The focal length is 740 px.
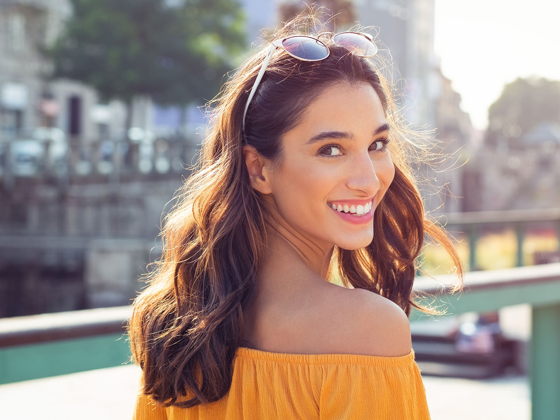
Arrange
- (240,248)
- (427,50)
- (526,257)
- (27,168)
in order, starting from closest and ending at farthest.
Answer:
(240,248) < (526,257) < (27,168) < (427,50)

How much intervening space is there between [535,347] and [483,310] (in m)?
0.38

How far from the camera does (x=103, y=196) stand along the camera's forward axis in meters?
19.1

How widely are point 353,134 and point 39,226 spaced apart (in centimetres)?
2003

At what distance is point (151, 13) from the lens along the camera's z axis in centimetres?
2281

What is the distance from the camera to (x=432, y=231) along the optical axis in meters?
1.92

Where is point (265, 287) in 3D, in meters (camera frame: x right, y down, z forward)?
(-0.03, 0.15, 1.42)

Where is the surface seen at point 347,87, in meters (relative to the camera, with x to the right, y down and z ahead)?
(0.14, -0.25, 1.49)

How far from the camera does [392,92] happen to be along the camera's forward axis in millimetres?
1999

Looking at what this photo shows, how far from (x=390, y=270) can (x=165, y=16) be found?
22187 millimetres

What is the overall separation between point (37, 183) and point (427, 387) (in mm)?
16555

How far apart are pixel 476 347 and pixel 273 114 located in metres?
6.03

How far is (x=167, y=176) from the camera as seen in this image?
19.7 meters

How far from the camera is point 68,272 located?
20.2 meters

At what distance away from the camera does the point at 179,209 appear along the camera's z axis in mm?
1834

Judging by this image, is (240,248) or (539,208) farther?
(539,208)

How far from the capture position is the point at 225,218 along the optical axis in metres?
1.53

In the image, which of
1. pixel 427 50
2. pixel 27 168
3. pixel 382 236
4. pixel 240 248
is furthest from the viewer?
pixel 427 50

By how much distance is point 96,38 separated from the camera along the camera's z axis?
889 inches

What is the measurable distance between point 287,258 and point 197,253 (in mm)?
237

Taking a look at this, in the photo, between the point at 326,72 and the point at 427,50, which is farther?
the point at 427,50

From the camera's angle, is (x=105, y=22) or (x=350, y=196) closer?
(x=350, y=196)

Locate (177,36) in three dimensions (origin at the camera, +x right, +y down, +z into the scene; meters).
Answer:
(-3.12, -5.31, 22.71)
